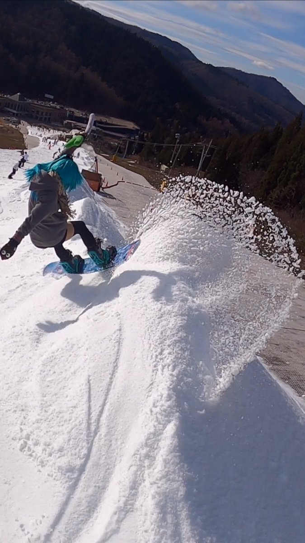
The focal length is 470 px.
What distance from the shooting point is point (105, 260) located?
581cm

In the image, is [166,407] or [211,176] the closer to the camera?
[166,407]

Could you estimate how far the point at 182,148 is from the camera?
50.7 m

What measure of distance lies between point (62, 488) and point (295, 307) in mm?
9823

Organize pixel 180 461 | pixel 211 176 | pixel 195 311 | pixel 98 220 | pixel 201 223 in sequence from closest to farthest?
pixel 180 461 → pixel 195 311 → pixel 201 223 → pixel 98 220 → pixel 211 176

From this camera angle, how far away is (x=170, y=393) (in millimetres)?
3646

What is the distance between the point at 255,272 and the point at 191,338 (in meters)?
8.33

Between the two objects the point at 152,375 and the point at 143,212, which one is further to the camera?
the point at 143,212

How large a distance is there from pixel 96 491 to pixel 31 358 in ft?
4.78

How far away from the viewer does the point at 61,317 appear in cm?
488

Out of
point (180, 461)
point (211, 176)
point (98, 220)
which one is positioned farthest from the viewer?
point (211, 176)

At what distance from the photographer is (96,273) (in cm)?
571

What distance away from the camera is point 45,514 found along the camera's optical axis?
3174 millimetres

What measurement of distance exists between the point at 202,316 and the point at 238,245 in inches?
78.2

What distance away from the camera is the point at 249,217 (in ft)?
20.0

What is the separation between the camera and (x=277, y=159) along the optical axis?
32469 mm

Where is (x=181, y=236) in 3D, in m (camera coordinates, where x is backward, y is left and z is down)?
(-5.79, -0.36, -0.43)

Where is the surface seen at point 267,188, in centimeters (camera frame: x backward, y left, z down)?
(-3189, -780, -558)

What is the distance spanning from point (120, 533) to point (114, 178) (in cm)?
2664

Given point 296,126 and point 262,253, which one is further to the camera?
point 296,126

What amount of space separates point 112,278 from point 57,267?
3.82ft

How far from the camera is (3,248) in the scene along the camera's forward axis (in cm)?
517

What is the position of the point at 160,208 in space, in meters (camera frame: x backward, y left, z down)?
(-6.56, -0.11, -0.88)
